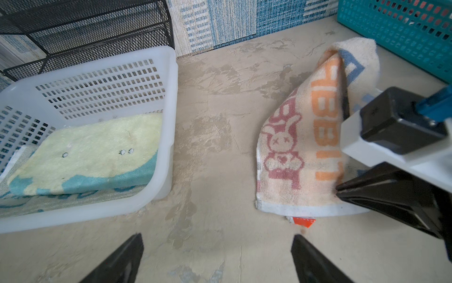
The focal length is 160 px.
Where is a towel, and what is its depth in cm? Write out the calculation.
Location: (303, 165)
Edges: (308, 216), (322, 55)
Apparent size = √((322 − 308)² + (216 − 55)²) = 162 px
Physical size ≈ 21.8 cm
Distance = focal length × physical size ÷ apparent size = 160 × 21.8 ÷ 162 = 21.5 cm
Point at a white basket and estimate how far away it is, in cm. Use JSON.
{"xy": [124, 85], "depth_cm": 32.1}
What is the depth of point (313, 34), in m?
0.408
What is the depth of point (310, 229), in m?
0.202
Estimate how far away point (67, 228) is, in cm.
25.1
